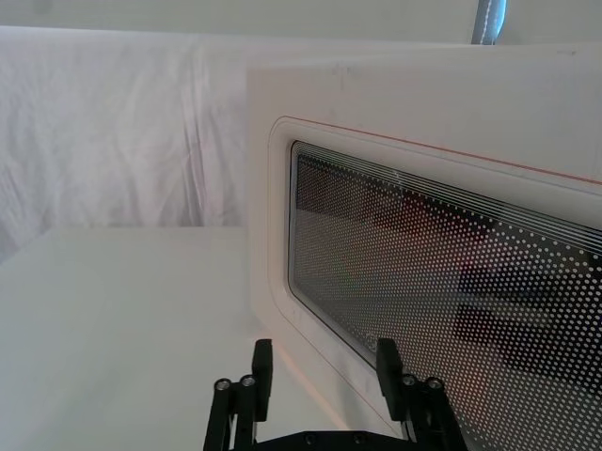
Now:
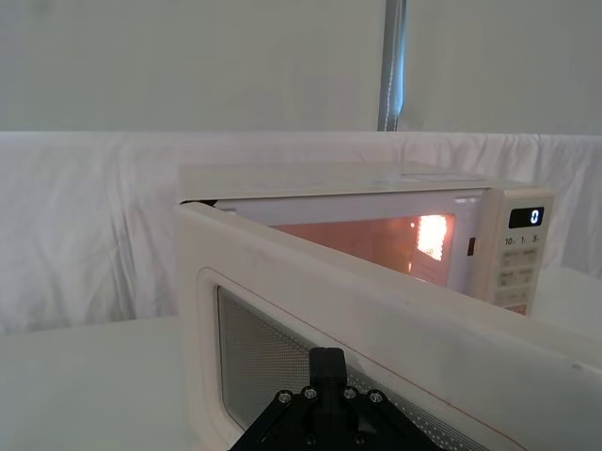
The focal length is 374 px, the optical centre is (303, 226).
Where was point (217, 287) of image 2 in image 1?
[292, 144]
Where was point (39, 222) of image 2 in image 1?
[118, 124]
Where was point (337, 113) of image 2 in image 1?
[424, 32]
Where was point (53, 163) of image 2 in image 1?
[131, 64]
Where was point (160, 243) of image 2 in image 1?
[230, 155]
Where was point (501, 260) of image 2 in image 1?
out of view
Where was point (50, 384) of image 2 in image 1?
[124, 269]
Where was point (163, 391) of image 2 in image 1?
[226, 286]
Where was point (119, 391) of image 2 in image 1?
[185, 281]
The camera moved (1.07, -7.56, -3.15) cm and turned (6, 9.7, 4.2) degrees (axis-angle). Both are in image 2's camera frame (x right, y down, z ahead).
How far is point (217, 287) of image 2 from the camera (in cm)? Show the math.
In image 1: (292, 144)
Lens distortion: small
Corrected for the turn = (292, 144) rotated by (-6, -9.7, -4.2) degrees = (224, 186)
Disparity in y = 186 - 287 = -101 px
Pixels from centre = 186 - 226 = -40 px
Depth = (focal length * move down - pixels from centre * move ahead) / disparity = (374 * (-7.56) - (-40) * (-3.15)) / (-101) = (-2827.44 - 126) / (-101) = -2953.44 / (-101) = 29.2 cm
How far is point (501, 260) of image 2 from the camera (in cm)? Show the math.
In image 1: out of view, so can't triangulate
Depth ~ 44.2 cm
